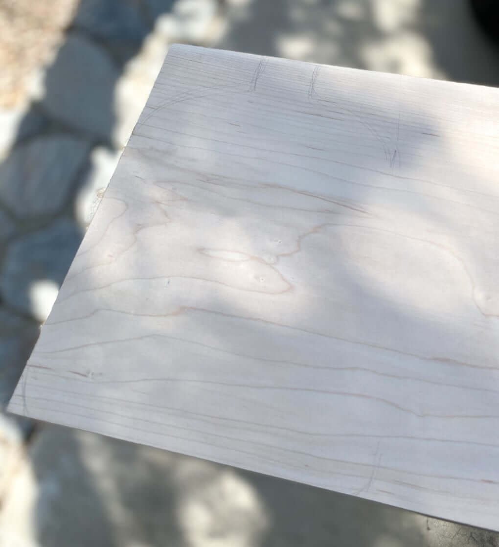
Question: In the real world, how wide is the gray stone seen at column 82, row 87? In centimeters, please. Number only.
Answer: 25.0

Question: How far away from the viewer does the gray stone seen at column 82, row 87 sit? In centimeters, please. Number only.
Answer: 192.2

